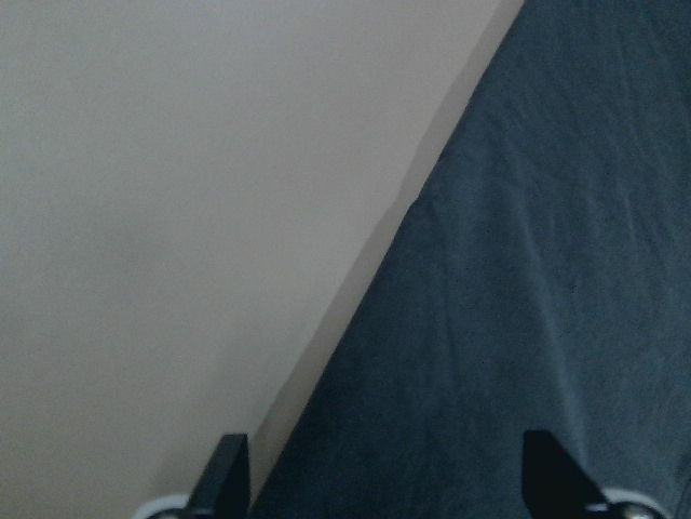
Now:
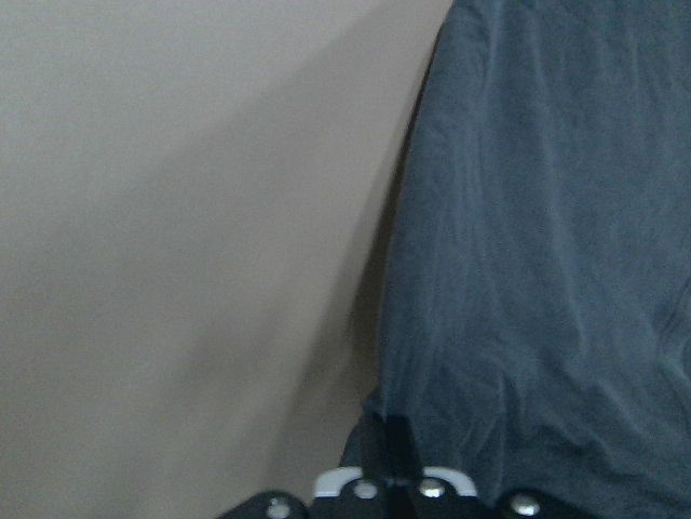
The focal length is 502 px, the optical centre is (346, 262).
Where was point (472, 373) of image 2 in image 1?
out of view
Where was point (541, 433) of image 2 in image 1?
out of view
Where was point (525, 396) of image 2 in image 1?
out of view
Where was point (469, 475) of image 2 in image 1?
out of view
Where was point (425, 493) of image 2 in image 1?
out of view
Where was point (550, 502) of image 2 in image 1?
on the gripper
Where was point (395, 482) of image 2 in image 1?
on the gripper
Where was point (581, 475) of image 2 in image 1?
out of view
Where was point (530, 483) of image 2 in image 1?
out of view
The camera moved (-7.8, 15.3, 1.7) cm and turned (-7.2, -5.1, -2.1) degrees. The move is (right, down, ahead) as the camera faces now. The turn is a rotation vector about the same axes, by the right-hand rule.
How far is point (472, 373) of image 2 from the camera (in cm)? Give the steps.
Same point in image 1: out of view, so can't triangulate
Estimated depth ≈ 20.2 cm
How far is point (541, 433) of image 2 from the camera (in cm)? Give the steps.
Same point in image 1: out of view, so can't triangulate
Estimated depth ≈ 22.4 cm
